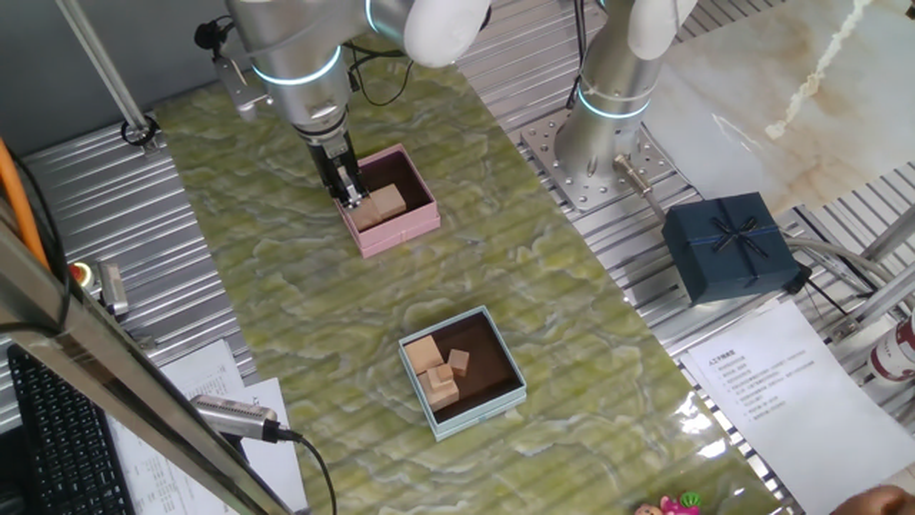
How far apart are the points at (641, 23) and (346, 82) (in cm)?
43.5
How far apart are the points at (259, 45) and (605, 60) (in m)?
0.572
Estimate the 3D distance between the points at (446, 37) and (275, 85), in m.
0.210
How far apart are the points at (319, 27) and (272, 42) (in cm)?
5.0
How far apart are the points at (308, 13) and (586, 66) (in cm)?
56.8
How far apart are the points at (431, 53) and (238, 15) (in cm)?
19.2
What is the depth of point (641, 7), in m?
0.911
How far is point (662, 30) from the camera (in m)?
0.959
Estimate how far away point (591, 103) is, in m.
1.119
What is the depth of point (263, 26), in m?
0.649
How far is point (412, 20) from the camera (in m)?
0.639
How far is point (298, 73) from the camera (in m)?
0.709
